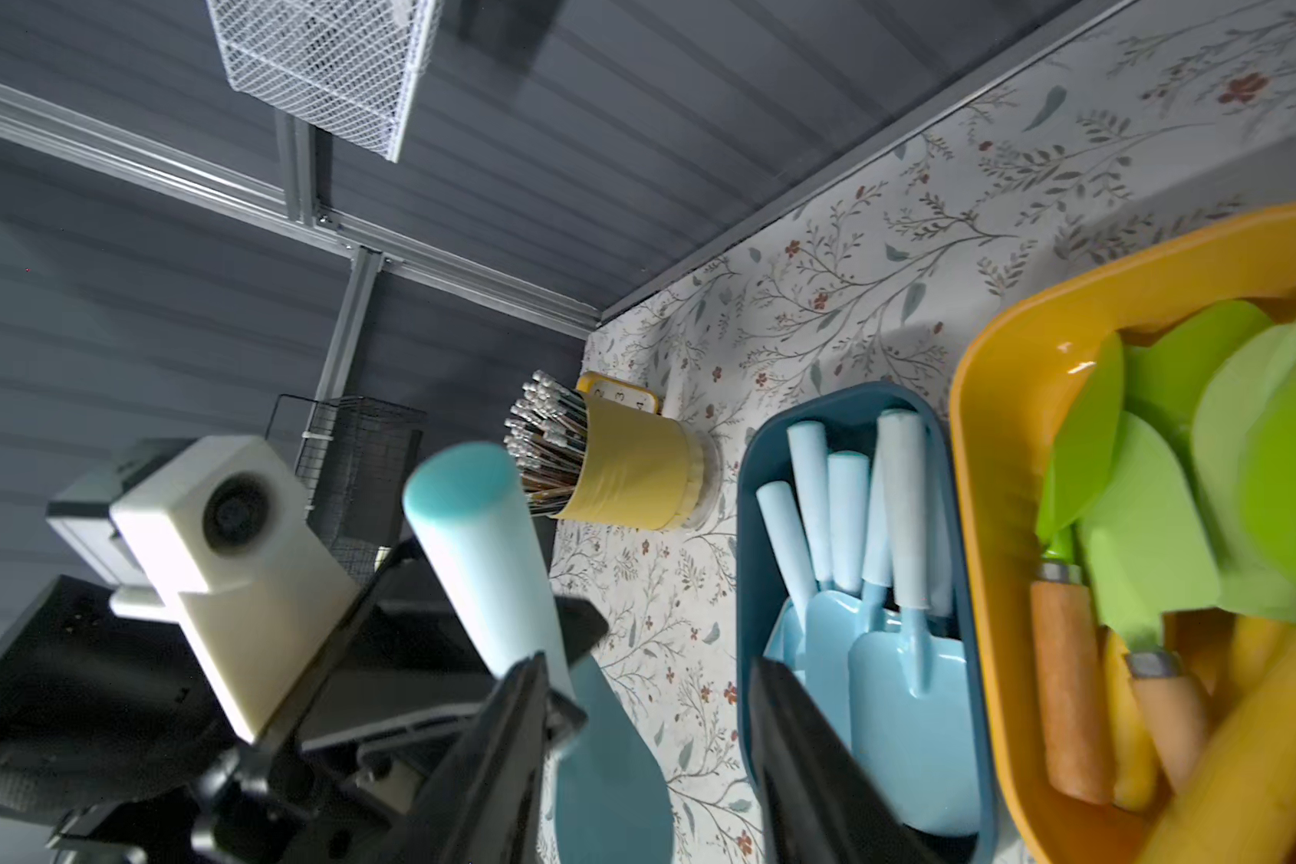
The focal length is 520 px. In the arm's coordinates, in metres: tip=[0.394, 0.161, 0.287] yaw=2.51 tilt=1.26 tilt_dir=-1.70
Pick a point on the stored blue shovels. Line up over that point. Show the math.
Stored blue shovels: pixel (902, 661)
Spot straight below the gripper: (1131, 708)
Error right in the picture ≈ -0.097 m
Error up in the picture ≈ 0.021 m
Picture right, in the arm's axes = (cos(yaw), sin(yaw)) = (cos(2.51), sin(2.51)) = (-0.807, 0.590)
Picture up, in the arm's axes = (-sin(yaw), cos(yaw)) = (-0.590, -0.807)
Move = error right × picture right + error up × picture up = -0.097 × (-0.807, 0.590) + 0.021 × (-0.590, -0.807) = (0.066, -0.074) m
Goal = tip + move = (0.394, 0.161) + (0.066, -0.074) = (0.460, 0.087) m
Length of the move = √(0.066² + (-0.074)²) = 0.099 m
Already lined up (within 0.02 m)? 0.099 ≥ 0.02, so no
